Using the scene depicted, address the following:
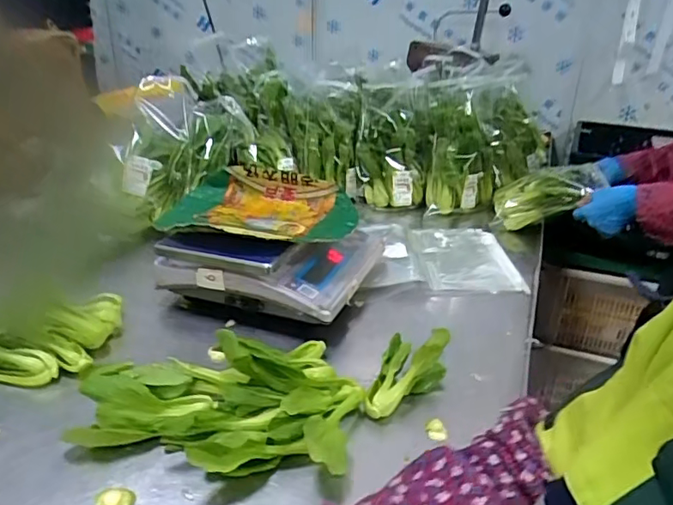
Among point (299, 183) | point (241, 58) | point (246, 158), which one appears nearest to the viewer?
point (299, 183)

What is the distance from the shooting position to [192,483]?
23.05 inches

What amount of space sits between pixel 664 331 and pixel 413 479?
0.568ft

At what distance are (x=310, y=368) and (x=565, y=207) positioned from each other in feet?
2.40

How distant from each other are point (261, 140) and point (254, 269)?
1.770 ft

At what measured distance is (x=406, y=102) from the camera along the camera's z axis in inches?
53.36

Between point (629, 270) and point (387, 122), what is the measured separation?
0.76 meters

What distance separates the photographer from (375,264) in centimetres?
98.4

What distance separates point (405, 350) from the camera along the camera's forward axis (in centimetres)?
73.2

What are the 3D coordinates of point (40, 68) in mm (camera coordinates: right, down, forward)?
(-610, -380, 1130)

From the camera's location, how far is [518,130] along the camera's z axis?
1.37 m

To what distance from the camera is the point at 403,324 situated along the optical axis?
86.9 cm

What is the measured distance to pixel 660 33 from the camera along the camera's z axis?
6.176 ft

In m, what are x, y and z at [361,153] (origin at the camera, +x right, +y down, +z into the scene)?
(0.058, -0.229, 1.264)

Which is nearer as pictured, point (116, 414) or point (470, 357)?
point (116, 414)

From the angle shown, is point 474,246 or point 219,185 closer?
point 219,185

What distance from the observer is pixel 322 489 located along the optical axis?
0.58 meters

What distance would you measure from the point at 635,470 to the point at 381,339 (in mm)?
657

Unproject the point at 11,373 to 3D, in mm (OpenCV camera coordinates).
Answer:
(-421, 156, 711)

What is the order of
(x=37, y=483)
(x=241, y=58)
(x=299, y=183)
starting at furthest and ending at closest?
1. (x=241, y=58)
2. (x=299, y=183)
3. (x=37, y=483)

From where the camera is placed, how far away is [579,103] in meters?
1.99

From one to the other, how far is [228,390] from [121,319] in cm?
29.0

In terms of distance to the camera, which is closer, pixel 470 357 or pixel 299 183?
pixel 470 357
